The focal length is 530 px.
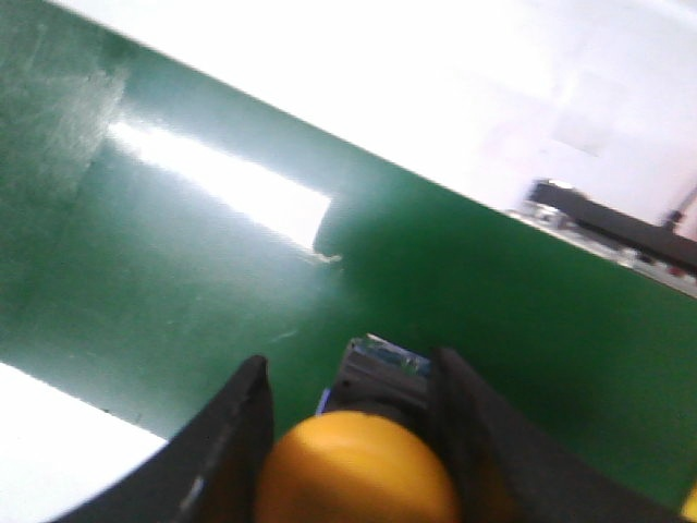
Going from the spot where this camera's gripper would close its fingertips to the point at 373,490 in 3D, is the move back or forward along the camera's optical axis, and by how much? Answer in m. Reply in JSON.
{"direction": "back", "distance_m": 0.032}

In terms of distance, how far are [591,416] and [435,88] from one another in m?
0.183

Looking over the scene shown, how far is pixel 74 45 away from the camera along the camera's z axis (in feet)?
0.754

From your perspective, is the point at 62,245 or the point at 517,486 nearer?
the point at 517,486

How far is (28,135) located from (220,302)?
10.9 cm

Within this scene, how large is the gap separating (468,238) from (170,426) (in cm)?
15.2

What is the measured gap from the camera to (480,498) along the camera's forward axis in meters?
0.080

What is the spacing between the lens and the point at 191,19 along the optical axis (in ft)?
0.984

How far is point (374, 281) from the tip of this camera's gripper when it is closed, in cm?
11.5

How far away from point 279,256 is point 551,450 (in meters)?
0.167

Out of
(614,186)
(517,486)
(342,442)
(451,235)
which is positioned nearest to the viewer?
(517,486)

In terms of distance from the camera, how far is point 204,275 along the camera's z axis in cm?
23.2

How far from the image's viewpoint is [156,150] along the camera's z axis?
9.12 inches

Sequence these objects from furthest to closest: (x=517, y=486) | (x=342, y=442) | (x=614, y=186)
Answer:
(x=614, y=186) > (x=342, y=442) > (x=517, y=486)

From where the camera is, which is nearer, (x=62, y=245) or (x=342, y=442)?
(x=342, y=442)

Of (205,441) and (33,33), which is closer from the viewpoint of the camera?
(205,441)

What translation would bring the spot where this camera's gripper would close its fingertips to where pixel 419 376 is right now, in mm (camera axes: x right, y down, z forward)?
(15, -1, 14)

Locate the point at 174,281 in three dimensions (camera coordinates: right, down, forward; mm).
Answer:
(-74, 14, 232)

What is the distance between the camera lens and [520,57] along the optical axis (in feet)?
0.976

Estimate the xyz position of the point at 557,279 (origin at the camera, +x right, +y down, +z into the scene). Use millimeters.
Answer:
(89, 13, 227)

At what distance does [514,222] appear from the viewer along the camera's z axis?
22.7 centimetres

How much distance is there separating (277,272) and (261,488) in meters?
0.141

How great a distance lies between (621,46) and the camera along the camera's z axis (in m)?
0.296

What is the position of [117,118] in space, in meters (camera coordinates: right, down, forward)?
(-0.098, -0.056, 0.232)

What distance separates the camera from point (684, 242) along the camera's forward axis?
237mm

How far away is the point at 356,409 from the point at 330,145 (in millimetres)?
141

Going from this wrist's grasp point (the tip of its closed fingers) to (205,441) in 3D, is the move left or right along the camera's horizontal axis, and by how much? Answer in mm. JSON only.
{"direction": "left", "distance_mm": 24}
